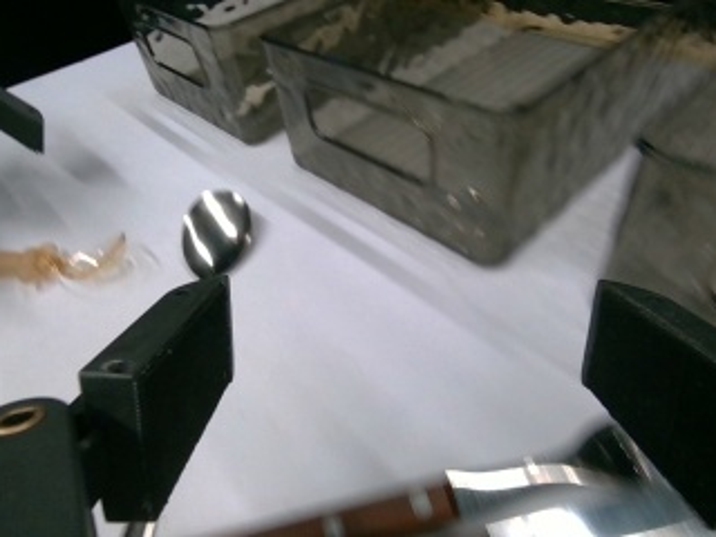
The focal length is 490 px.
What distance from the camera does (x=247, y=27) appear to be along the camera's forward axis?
0.275 m

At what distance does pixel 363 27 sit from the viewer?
0.975 feet

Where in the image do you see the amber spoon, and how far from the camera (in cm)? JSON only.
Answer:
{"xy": [10, 265], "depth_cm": 25.0}

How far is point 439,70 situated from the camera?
36.1cm

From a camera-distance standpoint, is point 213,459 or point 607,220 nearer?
point 213,459

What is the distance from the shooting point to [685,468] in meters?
0.070

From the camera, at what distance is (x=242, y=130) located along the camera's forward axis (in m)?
0.318

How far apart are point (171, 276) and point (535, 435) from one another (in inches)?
7.08

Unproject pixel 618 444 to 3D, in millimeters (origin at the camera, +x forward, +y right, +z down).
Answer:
(155, 84, 56)

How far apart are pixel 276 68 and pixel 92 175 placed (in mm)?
158

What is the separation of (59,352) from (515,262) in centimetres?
20.8

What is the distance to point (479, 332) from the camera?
19.4cm

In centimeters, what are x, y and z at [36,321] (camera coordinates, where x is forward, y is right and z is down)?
(23.2, -15.4, 2.5)

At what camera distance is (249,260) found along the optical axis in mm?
242

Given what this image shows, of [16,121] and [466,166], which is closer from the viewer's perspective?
[466,166]

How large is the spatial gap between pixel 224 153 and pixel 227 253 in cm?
11.0

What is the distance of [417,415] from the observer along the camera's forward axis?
17.3 cm

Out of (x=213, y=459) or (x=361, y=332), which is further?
(x=361, y=332)

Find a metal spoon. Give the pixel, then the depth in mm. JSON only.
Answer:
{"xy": [215, 231], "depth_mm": 242}
